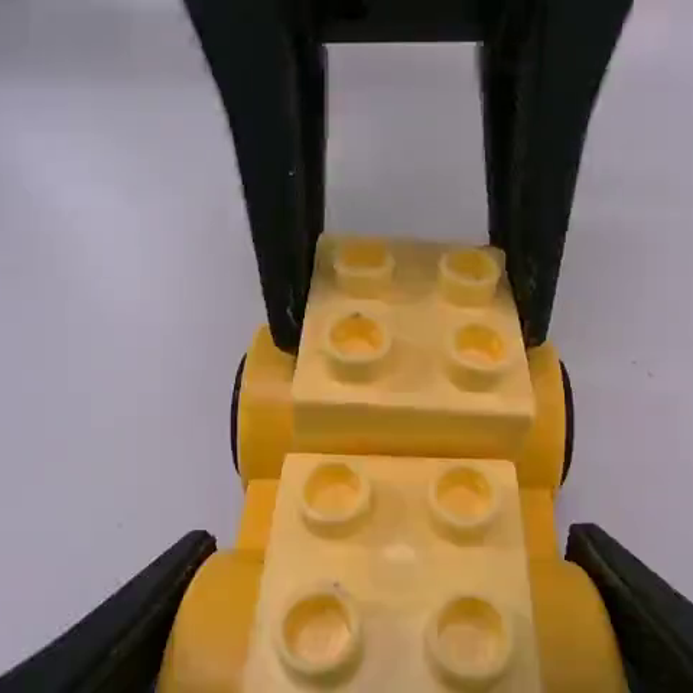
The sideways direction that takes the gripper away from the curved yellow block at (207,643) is right.
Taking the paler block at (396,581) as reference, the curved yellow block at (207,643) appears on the left side in the photo.
